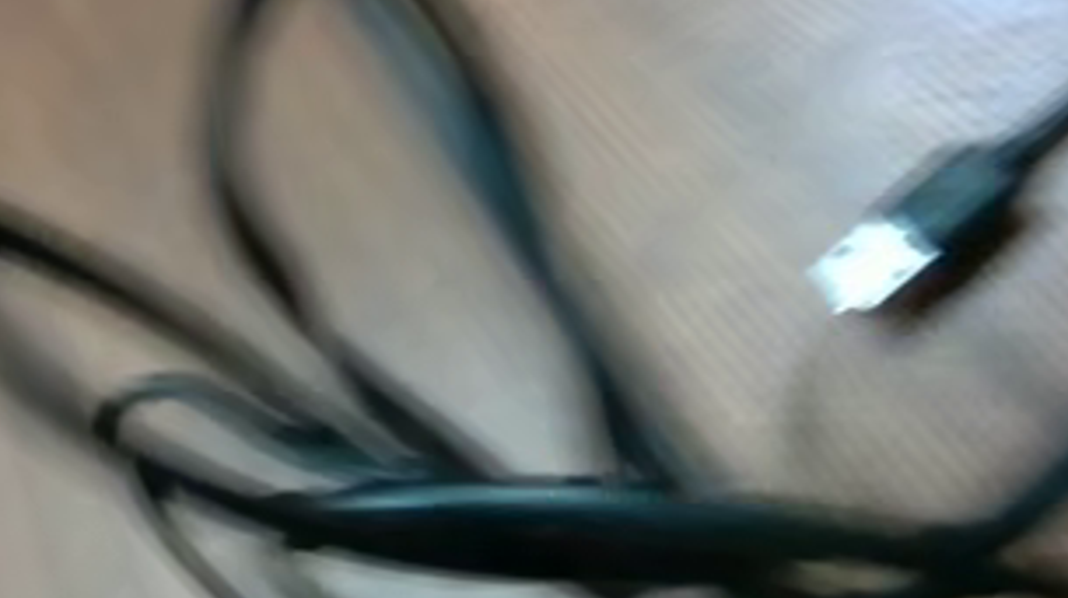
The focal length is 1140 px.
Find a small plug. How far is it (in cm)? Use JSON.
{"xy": [943, 222], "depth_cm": 17.6}
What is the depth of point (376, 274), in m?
0.27
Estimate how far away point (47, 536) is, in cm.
37.5
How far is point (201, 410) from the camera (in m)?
0.32
